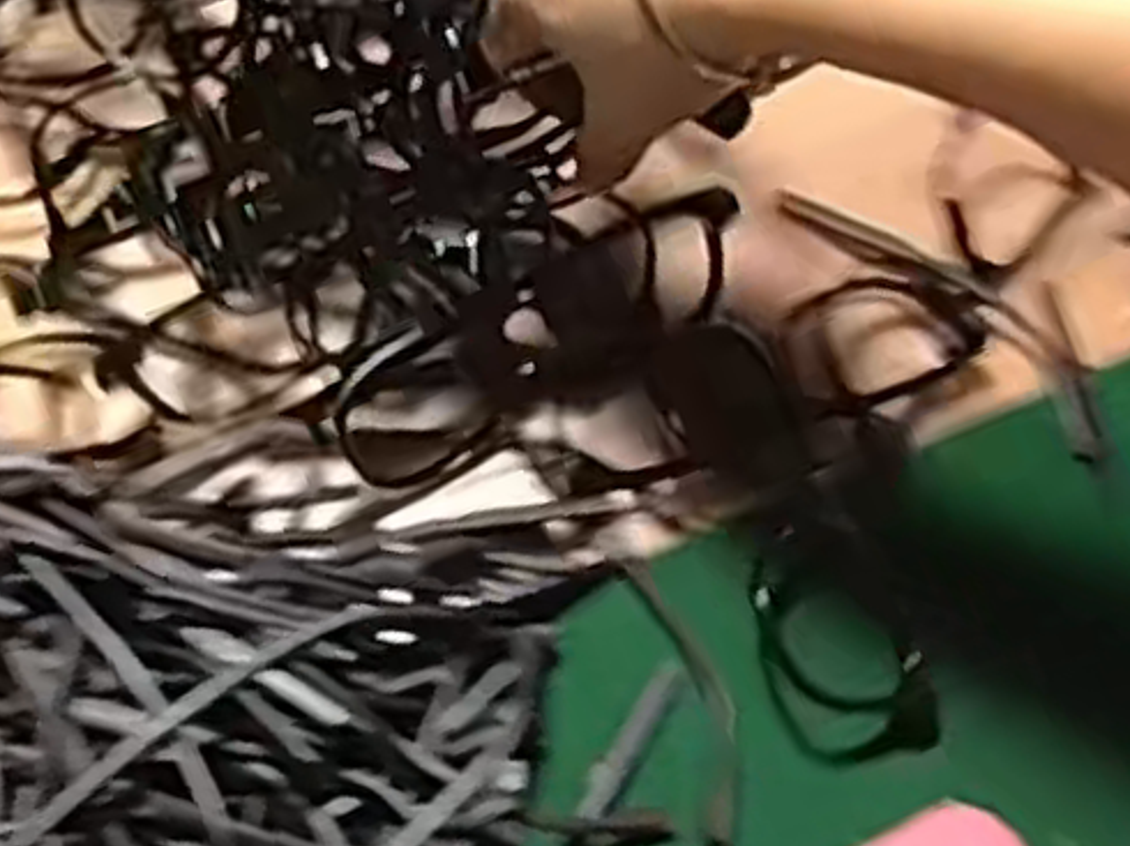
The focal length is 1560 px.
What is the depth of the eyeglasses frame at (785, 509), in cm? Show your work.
Edge pixels: (736, 317), (904, 754)
Real size: about 13.4 cm
Size in the image = sqrt((904 - 736)^2 + (754 - 317)^2) = 468 px
Distance = focal length * real size / size in the image = 1560 * 13.4 / 468 = 44.7 cm
